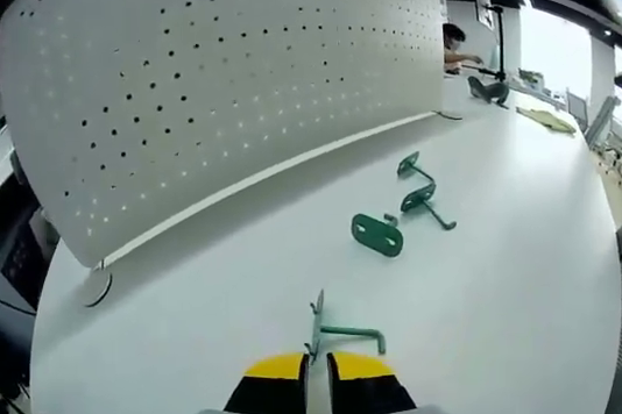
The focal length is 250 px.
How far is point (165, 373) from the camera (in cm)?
12.4
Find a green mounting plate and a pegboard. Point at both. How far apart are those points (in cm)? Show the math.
Green mounting plate: at (375, 234), depth ≈ 17.9 cm
Pegboard: at (165, 75), depth ≈ 16.5 cm
Offset in the image plane ≈ 24.1 cm
Depth offset = 17.9 − 16.5 = 1.4 cm
Total distance = √(offset in the image plane² + depth offset²) = √(24.1² + 1.4²) = 24.1 cm
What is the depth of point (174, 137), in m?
0.20
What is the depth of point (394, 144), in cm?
33.1
